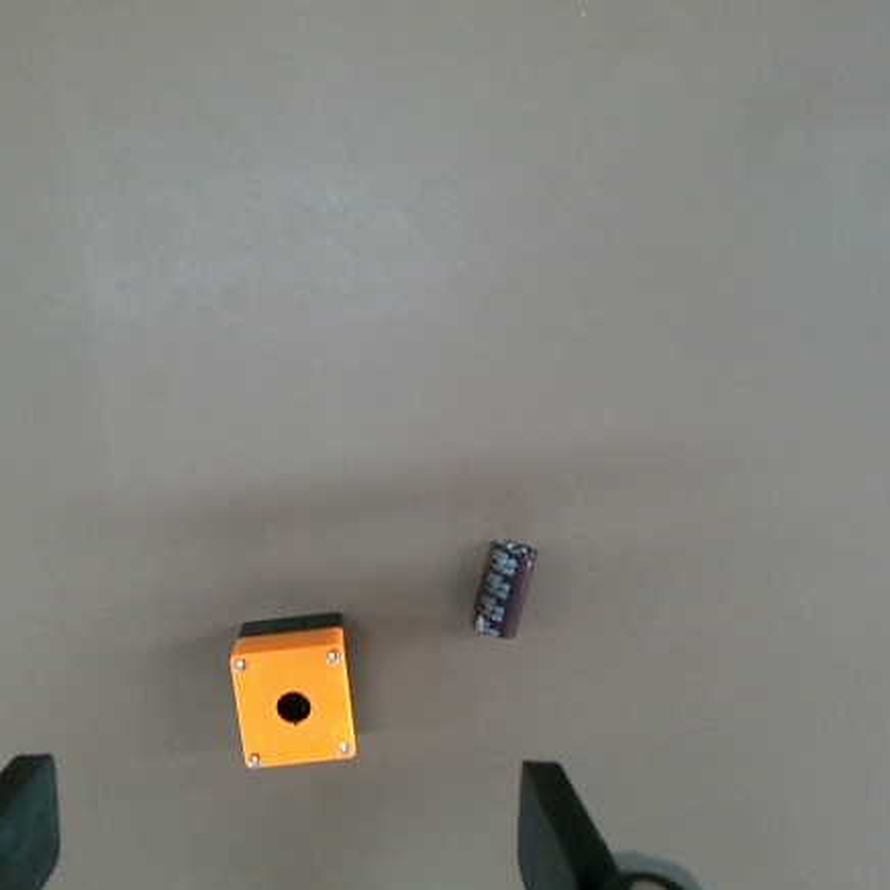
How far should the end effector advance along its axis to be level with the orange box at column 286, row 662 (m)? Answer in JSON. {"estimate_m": 0.331}
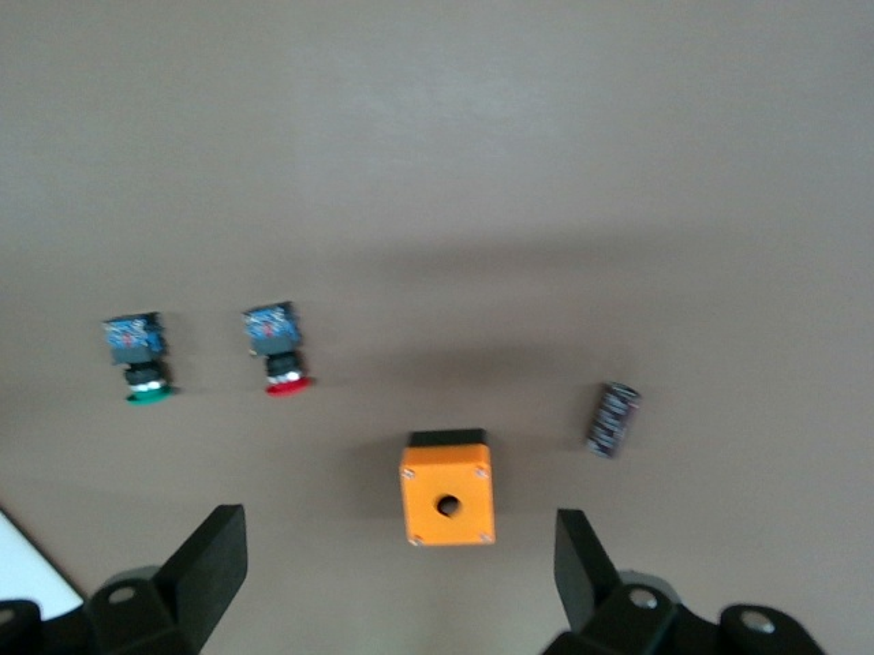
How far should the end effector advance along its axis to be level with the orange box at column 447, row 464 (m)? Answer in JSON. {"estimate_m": 0.269}
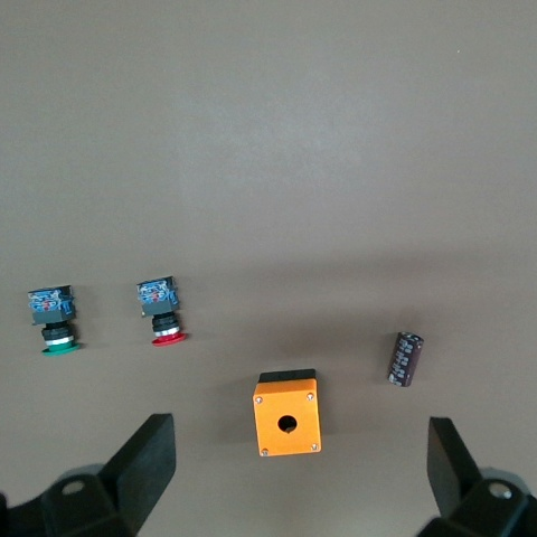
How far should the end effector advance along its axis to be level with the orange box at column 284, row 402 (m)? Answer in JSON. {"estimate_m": 0.321}
